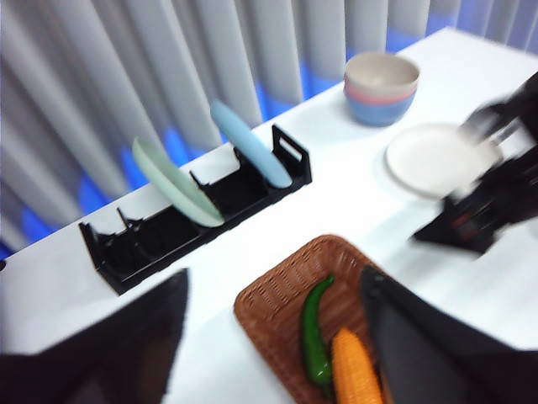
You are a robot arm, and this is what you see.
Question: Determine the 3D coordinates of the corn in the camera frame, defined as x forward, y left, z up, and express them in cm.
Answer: 44.5, -9.3, -20.5

